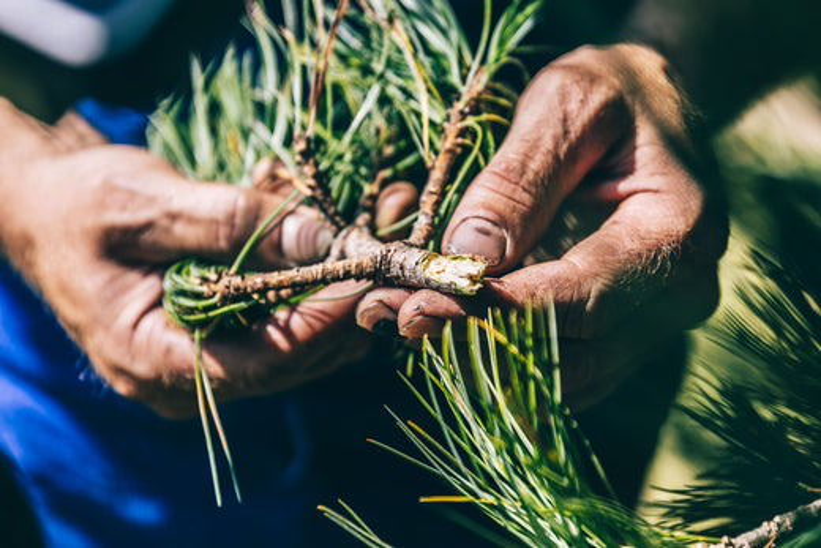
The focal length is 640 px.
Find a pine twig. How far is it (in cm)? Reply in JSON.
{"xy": [363, 269], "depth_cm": 17.7}
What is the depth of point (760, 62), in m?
0.097
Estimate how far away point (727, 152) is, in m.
0.100
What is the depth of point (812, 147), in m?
0.101
